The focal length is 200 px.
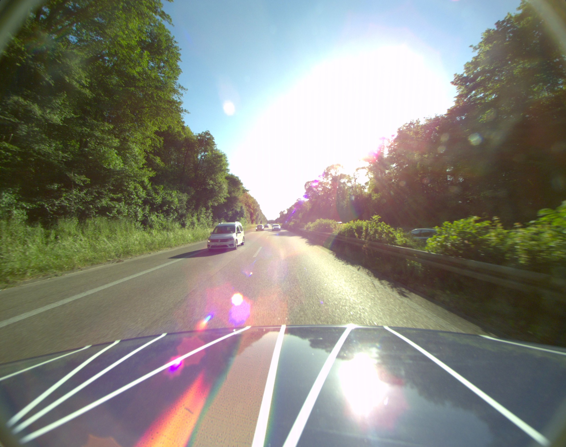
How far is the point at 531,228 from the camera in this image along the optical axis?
51.5 ft

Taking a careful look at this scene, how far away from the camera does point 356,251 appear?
11.4 m

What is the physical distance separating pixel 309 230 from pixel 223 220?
2876 cm

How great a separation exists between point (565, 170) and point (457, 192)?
1462cm

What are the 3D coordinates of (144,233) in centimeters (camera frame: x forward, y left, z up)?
(1645, 1159, -62)

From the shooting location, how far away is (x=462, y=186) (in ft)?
86.7

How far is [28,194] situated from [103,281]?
31.7 feet

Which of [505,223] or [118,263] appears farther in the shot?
[505,223]

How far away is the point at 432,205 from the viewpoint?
28.4 metres

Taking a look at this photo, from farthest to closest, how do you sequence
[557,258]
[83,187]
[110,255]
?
[83,187]
[110,255]
[557,258]

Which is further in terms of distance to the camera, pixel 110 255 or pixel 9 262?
pixel 110 255

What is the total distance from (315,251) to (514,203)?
1945cm

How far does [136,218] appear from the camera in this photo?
16.4 metres

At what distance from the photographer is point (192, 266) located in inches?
330

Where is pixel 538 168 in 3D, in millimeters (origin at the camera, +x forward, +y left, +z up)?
(16054, -20543, 4618)

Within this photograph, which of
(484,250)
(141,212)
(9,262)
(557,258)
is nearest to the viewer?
(557,258)

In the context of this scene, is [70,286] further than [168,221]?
No

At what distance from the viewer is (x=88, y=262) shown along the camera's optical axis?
8486 mm

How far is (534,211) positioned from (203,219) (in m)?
35.6

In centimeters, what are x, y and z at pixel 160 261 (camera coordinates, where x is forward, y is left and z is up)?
(1009, 626, -181)

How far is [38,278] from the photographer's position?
659cm

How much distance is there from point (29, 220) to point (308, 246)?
15.9 meters

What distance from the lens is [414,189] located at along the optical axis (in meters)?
33.9
